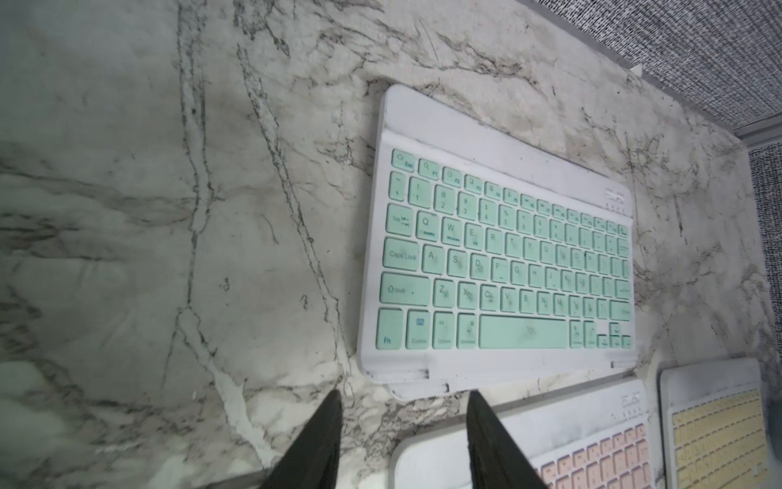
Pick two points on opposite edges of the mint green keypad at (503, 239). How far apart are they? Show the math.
Actual size: about 10.6 cm
Endpoints: (503, 178), (504, 348)
Size in the image = sqrt((504 - 503)^2 + (348 - 178)^2) = 170 px
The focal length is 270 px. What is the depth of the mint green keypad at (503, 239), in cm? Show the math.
Depth = focal length * actual size / size in the image = 270 * 10.6 / 170 = 16.8 cm
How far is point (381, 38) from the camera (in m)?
0.165
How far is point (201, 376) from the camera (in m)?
0.109
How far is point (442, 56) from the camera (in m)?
0.185
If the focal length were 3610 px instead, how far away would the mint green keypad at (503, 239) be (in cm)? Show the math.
Depth = focal length * actual size / size in the image = 3610 * 10.6 / 170 = 225.1 cm
